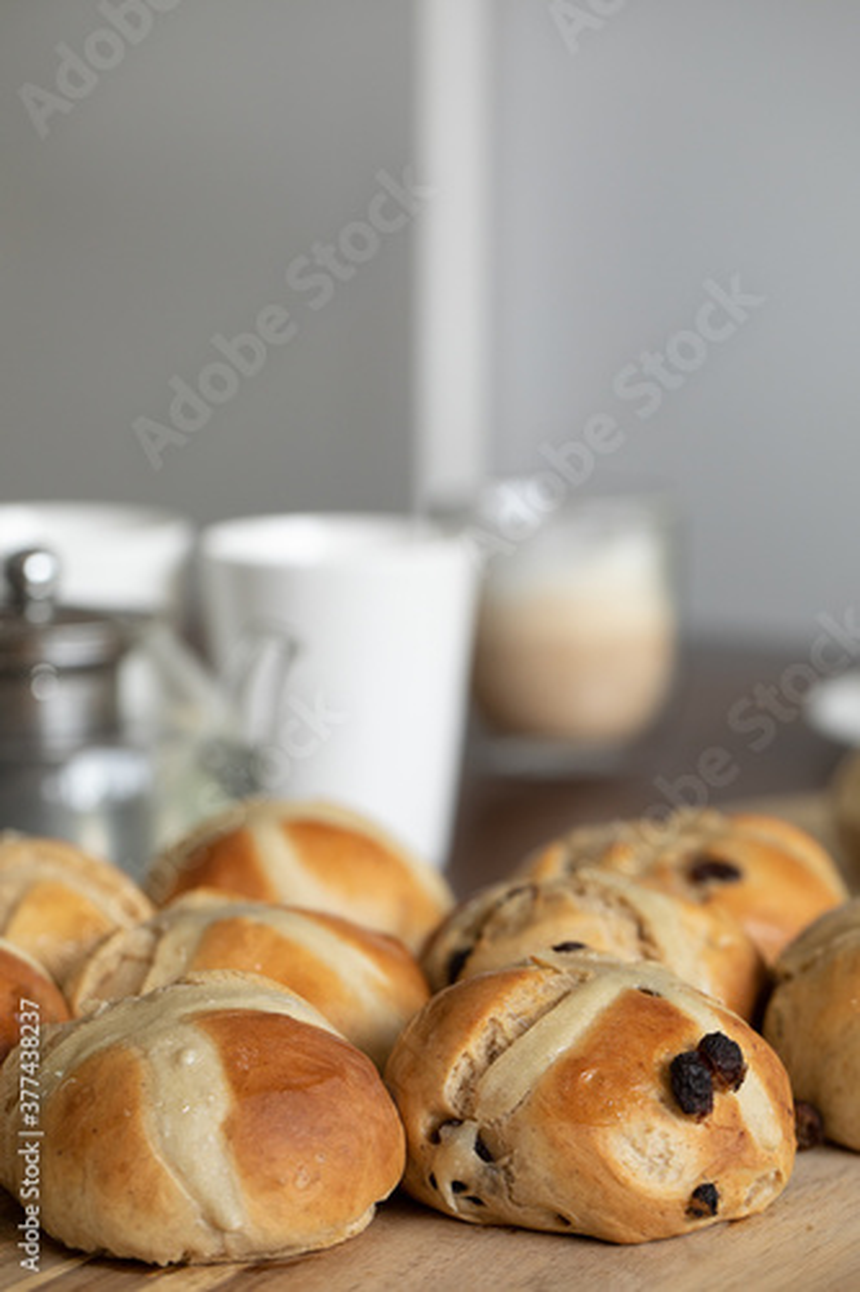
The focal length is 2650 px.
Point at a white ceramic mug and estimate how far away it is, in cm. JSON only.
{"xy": [349, 657], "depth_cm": 77.4}
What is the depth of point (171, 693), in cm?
75.8
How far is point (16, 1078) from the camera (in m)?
0.559
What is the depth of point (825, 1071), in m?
0.584
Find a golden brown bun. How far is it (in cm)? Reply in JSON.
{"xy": [587, 1102], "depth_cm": 54.8}
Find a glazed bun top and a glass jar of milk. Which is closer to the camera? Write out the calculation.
Glazed bun top: pixel (714, 866), depth ≈ 64.7 cm
Glass jar of milk: pixel (574, 613), depth ≈ 89.3 cm
Depths: 64.7 < 89.3
Closer to the camera: glazed bun top
